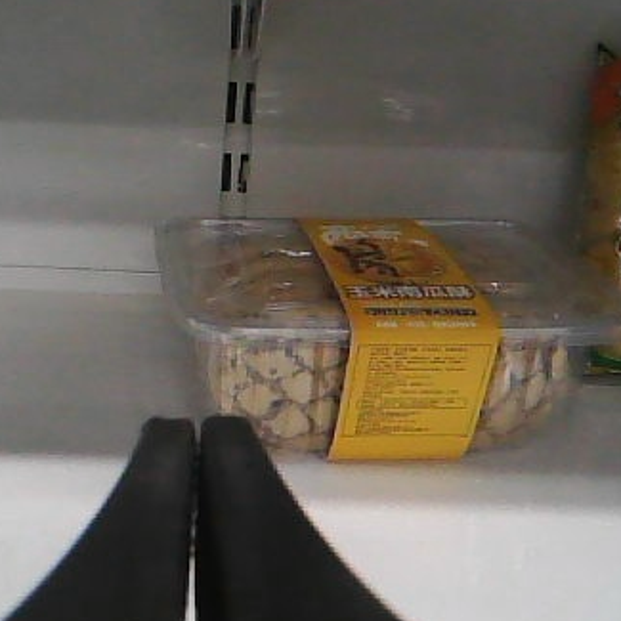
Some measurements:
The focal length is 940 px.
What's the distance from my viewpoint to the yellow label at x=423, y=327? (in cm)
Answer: 44.8
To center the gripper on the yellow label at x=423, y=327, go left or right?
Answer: right
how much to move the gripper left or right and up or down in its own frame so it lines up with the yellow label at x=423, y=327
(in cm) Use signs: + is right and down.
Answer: 11.0, 12.6
